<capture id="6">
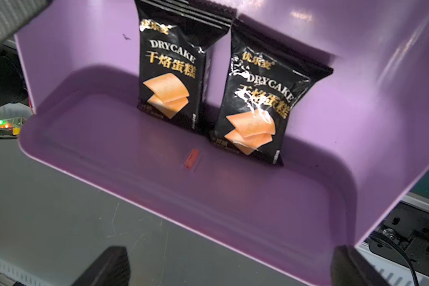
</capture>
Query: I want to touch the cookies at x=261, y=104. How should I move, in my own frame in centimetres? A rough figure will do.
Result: 3 right, 0 up and 11 forward
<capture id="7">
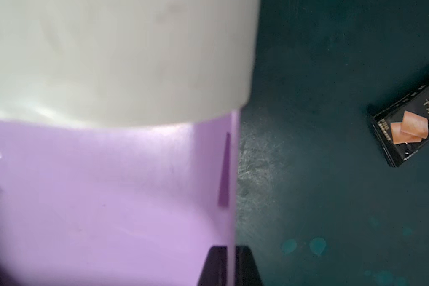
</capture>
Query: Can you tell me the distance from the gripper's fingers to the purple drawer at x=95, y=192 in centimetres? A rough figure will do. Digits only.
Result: 8
